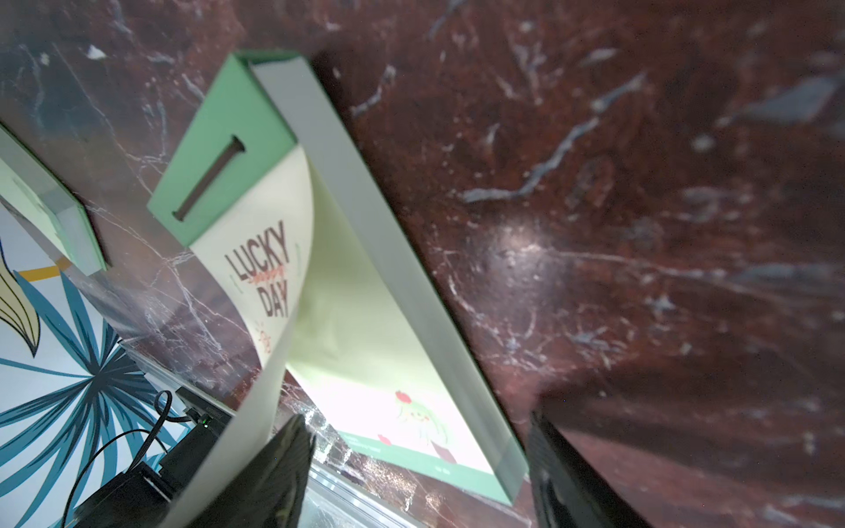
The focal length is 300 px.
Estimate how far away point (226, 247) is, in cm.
10.1
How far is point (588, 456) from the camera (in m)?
0.097
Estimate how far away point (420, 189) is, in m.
0.075
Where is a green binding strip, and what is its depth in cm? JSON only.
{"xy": [239, 112], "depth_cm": 6.5}
